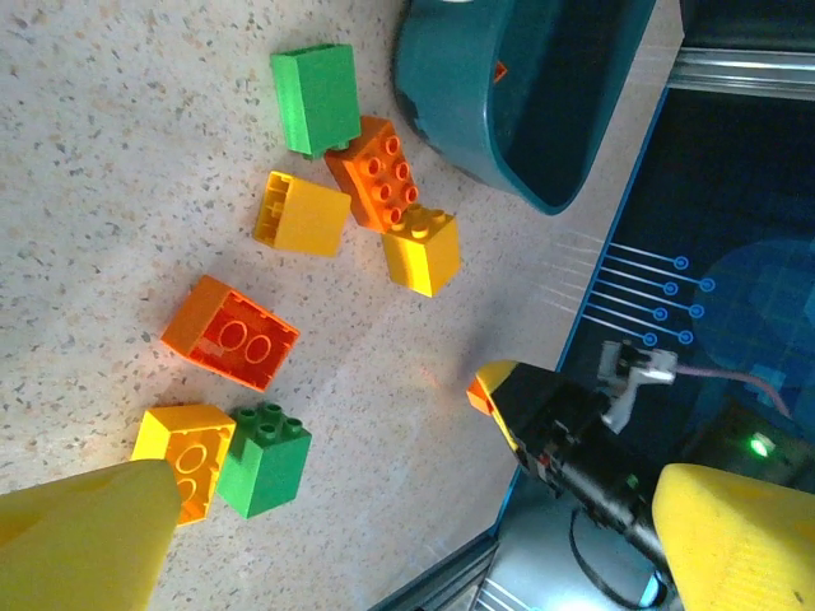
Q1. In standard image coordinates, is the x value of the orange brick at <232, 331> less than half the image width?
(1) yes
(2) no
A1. (1) yes

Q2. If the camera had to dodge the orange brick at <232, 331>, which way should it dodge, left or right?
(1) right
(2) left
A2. (1) right

